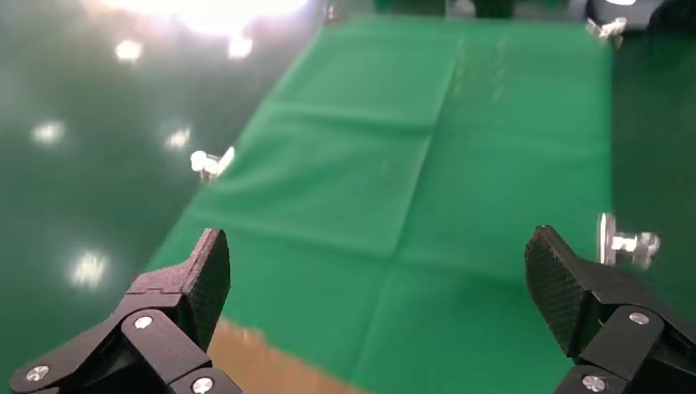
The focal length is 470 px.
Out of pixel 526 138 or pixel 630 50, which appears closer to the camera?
pixel 526 138

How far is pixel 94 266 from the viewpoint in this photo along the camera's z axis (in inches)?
25.04

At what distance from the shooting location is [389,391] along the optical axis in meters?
0.476

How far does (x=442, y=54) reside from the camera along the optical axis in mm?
872

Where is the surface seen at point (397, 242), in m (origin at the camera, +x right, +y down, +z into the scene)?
(0.064, 0.059, 0.599)

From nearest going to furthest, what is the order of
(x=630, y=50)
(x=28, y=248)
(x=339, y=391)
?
(x=339, y=391), (x=28, y=248), (x=630, y=50)

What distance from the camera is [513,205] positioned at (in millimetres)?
630

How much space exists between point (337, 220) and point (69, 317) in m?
0.363

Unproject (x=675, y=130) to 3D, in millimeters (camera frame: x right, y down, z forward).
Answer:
(1037, -212, 1478)

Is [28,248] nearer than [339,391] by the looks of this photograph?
No

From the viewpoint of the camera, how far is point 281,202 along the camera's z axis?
651mm

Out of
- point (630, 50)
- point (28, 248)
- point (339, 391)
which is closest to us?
point (339, 391)

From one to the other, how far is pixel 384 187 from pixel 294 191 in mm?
128

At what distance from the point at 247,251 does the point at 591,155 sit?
50.4 cm

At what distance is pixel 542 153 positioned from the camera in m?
0.689

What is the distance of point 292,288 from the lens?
0.561 meters

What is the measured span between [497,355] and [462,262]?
0.399 ft

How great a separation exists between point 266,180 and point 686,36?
1.911m

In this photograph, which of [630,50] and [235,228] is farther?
[630,50]

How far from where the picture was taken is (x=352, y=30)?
3.101 ft

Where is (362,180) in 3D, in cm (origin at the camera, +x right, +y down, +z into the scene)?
(2.1, -2.3, 67.2)

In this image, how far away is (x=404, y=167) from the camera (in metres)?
0.685

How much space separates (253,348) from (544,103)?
588 mm
